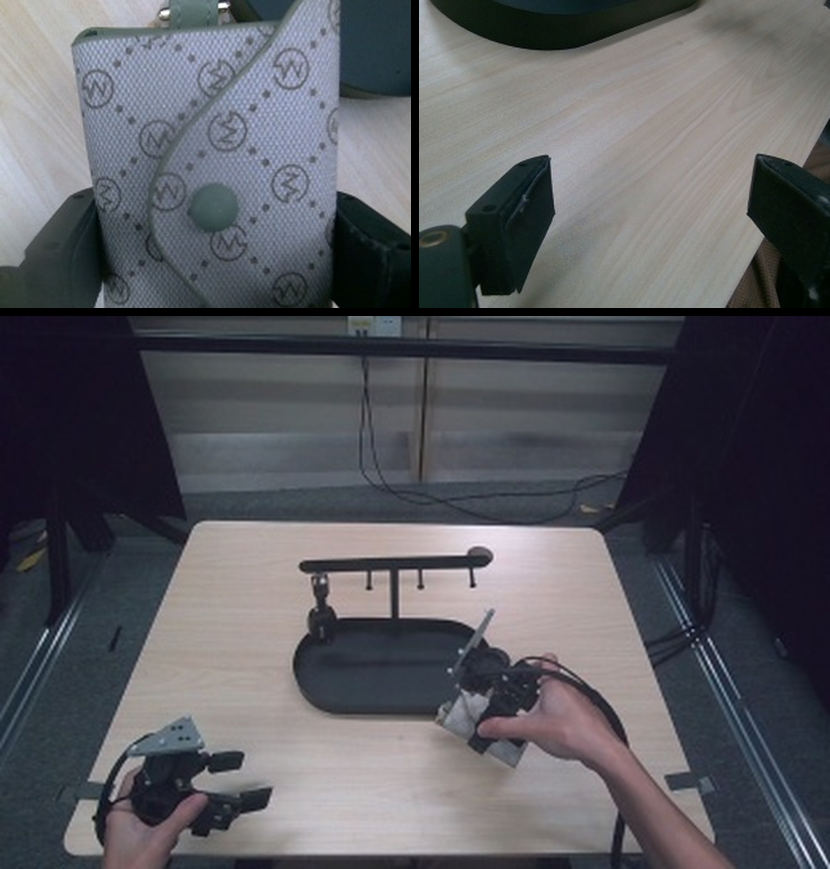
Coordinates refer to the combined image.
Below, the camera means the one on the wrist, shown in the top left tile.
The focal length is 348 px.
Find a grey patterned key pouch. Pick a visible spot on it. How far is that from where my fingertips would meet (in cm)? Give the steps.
Where the fingertips would meet: pixel (205, 209), depth ~ 11.2 cm
Grey patterned key pouch: pixel (215, 206), depth ~ 7.2 cm
Forward = object depth - fingertip depth = 7.2 - 11.2 = -4.0 cm
Right of the fingertips ~ -0.1 cm
Down from the fingertips ~ -0.3 cm
Total distance = sqrt(forward**2 + right**2 + down**2) = sqrt((-4.0)**2 + (-0.1)**2 + (-0.3)**2) = 4.0 cm
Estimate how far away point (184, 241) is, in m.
0.076
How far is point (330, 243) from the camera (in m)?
0.081
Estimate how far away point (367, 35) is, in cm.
15.3
